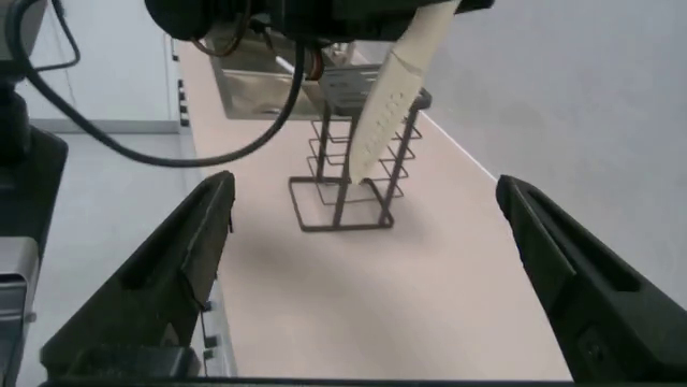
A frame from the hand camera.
Q1. The surface at [422, 206] is how far from the camera in millimeters? Reply in plain English.
A1. I'd say 635 mm.

Q2. How much farther than the surface at [467, 270] is the surface at [220, 108] from the camera in millimeters? Reply in plain English.
A2. Roughly 173 mm.

Q3. Which is nearer in depth, the surface at [229, 309] or the surface at [60, 232]? Reply in plain English.
A3. The surface at [229, 309] is closest.

Q4. The surface at [422, 206] is how far from the surface at [220, 108] in millimeters? Reply in plain English.
A4. approx 449 mm

